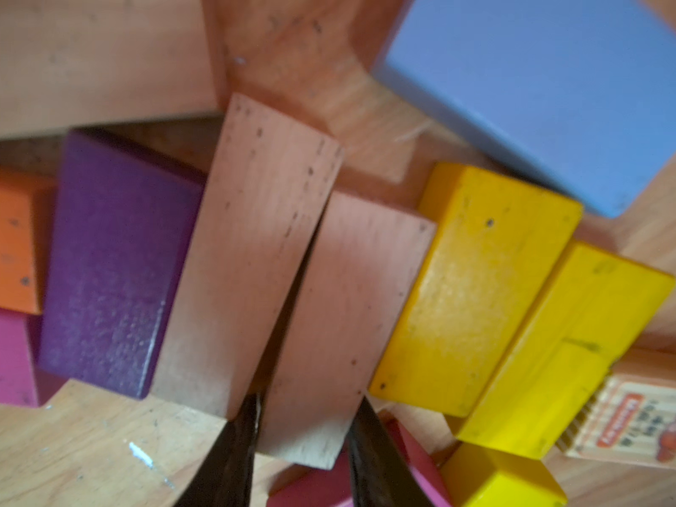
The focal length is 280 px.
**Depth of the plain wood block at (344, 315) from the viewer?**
That's 7.0 centimeters.

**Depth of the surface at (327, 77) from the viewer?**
That's 6.6 centimeters.

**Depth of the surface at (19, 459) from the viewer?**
That's 9.3 centimeters.

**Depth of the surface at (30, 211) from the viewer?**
That's 5.4 centimeters.

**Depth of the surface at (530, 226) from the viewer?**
That's 7.0 centimeters.

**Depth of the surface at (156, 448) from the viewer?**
That's 9.8 centimeters.

